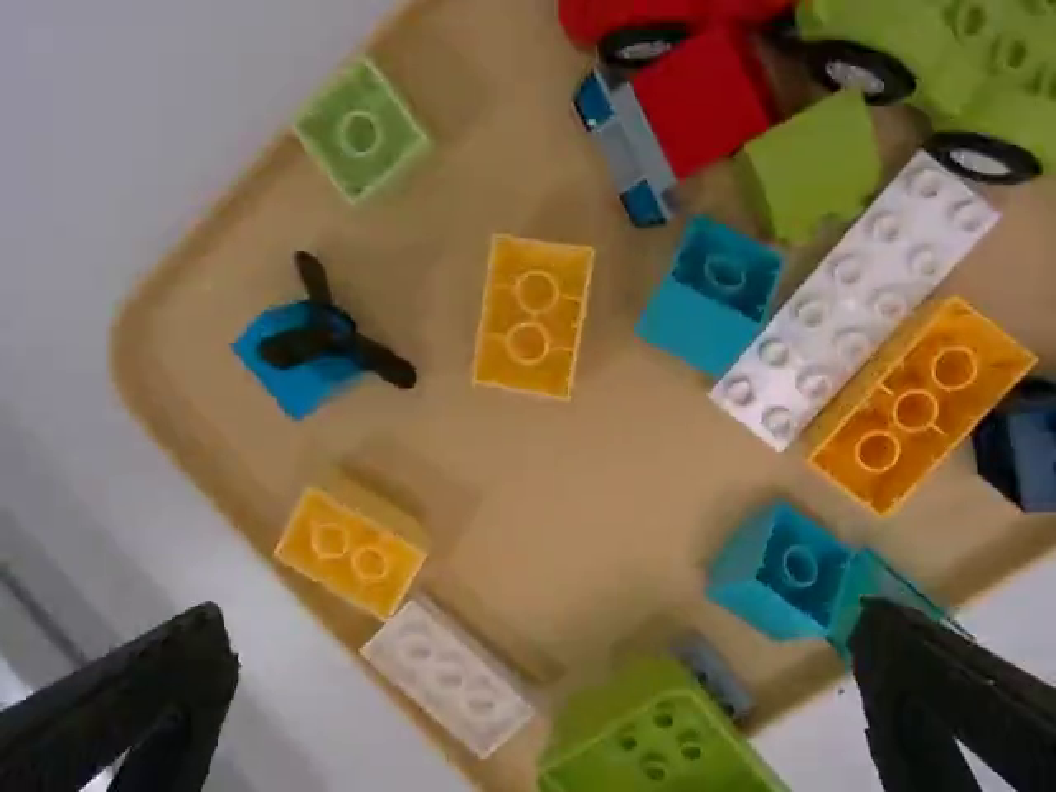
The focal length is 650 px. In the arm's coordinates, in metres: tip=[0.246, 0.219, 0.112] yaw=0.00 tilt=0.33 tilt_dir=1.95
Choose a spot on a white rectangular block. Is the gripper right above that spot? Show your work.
White rectangular block: at (447, 674)
Where the gripper would land: (594, 440)
Offset right in the picture ≈ -0.056 m
Offset up in the picture ≈ -0.092 m
Picture right, in the arm's axes = (cos(yaw), sin(yaw)) = (cos(0.00), sin(0.00)) = (1.000, 0.000)
Picture up, in the arm's axes = (-sin(yaw), cos(yaw)) = (0.000, 1.000)
Move = offset right * picture right + offset up * picture up = -0.056 * (1.000, 0.000) + (-0.092) * (0.000, 1.000) = (-0.056, -0.092) m
Goal = tip + move = (0.246, 0.219) + (-0.056, -0.092) = (0.190, 0.127) m
Length of the move = sqrt((-0.056)^2 + (-0.092)^2) = 0.108 m
Lined up (within 0.02 m)? 0.108 >= 0.02, so no
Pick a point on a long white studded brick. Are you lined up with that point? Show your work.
Long white studded brick: at (853, 296)
Where the gripper would land: (594, 440)
Offset right in the picture ≈ 0.082 m
Offset up in the picture ≈ 0.051 m
Picture right, in the arm's axes = (cos(yaw), sin(yaw)) = (cos(0.00), sin(0.00)) = (1.000, 0.000)
Picture up, in the arm's axes = (-sin(yaw), cos(yaw)) = (0.000, 1.000)
Move = offset right * picture right + offset up * picture up = 0.082 * (1.000, 0.000) + 0.051 * (0.000, 1.000) = (0.082, 0.051) m
Goal = tip + move = (0.246, 0.219) + (0.082, 0.051) = (0.328, 0.270) m
Length of the move = sqrt(0.082^2 + 0.051^2) = 0.097 m
Lined up (within 0.02 m)? 0.097 >= 0.02, so no
